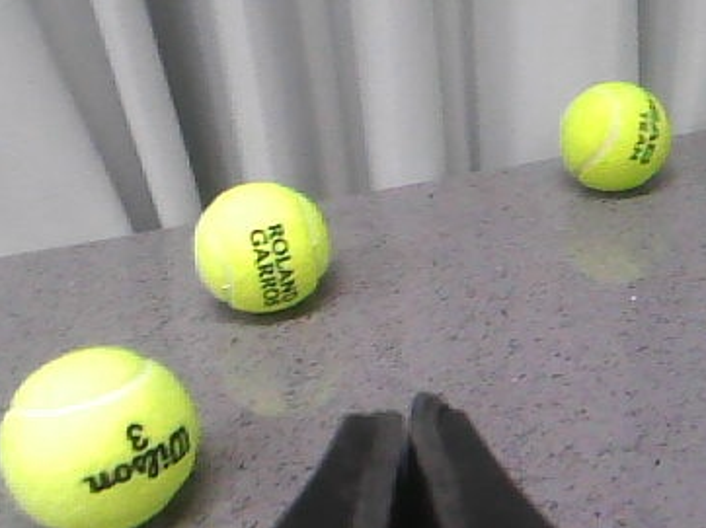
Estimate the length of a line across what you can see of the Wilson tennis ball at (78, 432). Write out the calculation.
Real size ≈ 6.6 cm
Opposite edges: (12, 399), (183, 484)
Size in pixels = √((183 - 12)² + (484 - 399)²) = 191 px
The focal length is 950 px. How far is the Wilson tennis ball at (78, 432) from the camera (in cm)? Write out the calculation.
Distance = focal length · real size / size in pixels = 950 · 6.6 / 191 = 32.8 cm
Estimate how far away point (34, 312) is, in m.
0.52
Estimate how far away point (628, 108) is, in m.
0.55
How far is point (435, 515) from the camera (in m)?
0.09
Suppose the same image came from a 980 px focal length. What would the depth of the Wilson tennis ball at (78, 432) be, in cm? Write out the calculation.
Distance = focal length · real size / size in pixels = 980 · 6.6 / 191 = 33.9 cm
